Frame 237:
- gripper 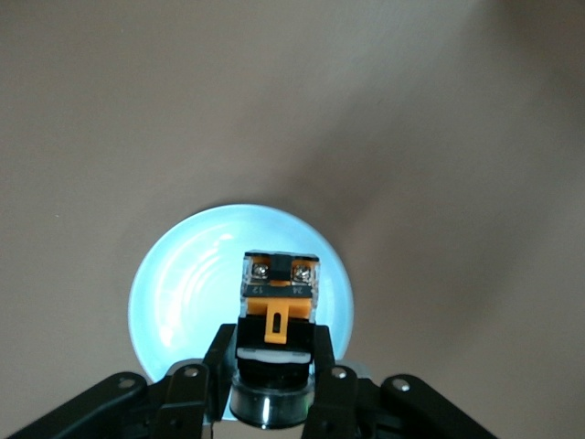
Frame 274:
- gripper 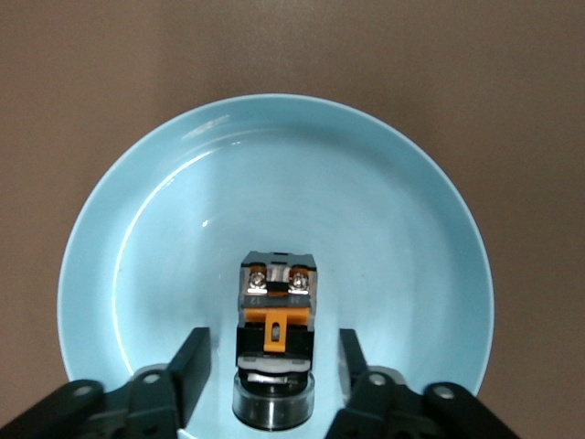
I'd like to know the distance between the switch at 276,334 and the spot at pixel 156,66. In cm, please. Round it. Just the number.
13
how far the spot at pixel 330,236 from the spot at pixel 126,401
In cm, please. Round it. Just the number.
10
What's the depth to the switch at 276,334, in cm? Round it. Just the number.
13
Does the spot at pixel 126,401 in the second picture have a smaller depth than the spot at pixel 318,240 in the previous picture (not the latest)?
Yes
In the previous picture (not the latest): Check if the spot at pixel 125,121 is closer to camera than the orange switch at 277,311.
No
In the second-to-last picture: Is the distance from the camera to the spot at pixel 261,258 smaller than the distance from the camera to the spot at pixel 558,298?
Yes
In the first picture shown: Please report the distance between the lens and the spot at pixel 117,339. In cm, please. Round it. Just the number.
31
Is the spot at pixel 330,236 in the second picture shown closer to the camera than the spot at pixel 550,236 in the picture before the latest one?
Yes
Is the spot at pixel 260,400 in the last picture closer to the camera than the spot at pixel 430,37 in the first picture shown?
Yes
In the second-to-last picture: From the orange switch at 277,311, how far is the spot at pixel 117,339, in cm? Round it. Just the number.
24
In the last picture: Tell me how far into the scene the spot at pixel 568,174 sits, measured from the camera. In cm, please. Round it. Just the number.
17
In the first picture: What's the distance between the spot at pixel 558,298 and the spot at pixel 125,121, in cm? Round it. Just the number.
43
